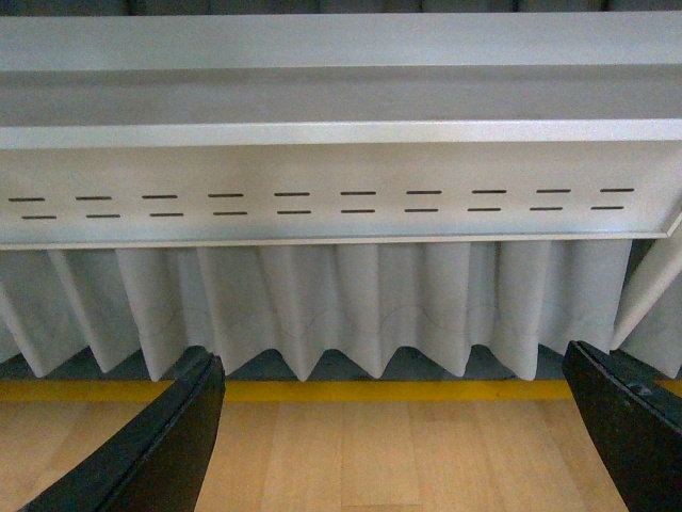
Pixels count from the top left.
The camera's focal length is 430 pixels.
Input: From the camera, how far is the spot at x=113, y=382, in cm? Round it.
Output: It's 75 cm away.
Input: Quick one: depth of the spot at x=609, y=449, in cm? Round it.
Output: The depth is 9 cm.
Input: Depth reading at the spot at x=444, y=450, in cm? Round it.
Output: I'd estimate 70 cm.
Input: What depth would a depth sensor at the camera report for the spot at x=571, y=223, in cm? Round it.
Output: It's roughly 62 cm from the lens.
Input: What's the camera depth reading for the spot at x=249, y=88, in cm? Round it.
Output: That's 47 cm.
